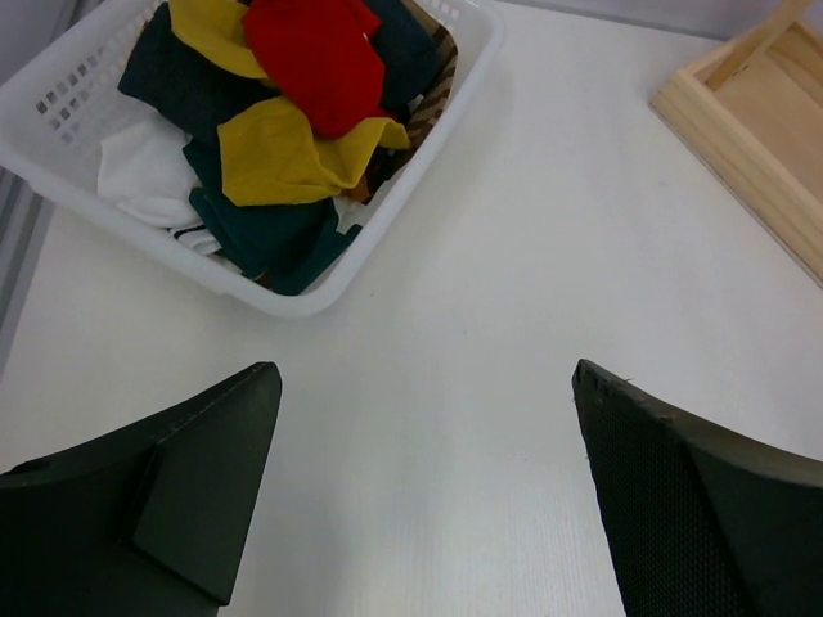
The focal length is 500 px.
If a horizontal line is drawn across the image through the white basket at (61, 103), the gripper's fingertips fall below it.
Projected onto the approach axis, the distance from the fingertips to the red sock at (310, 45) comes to 0.30 m.
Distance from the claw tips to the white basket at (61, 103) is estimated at 0.37 m.
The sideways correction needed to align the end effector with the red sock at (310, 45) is 0.08 m to the left.
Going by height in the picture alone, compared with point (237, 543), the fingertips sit higher.
